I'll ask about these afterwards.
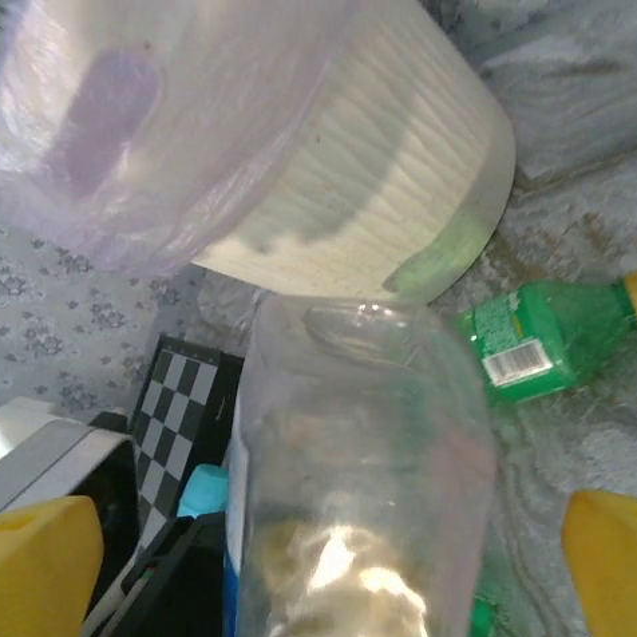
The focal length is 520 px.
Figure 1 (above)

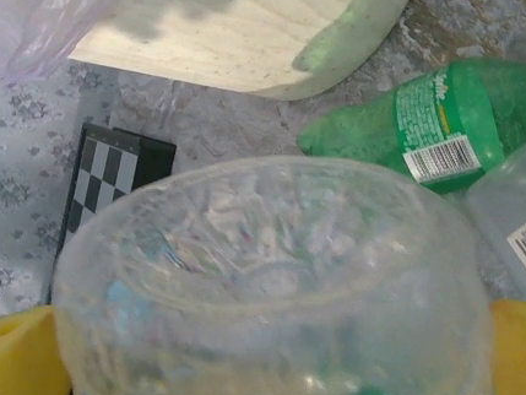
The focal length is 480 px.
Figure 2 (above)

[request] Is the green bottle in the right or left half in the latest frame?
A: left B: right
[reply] B
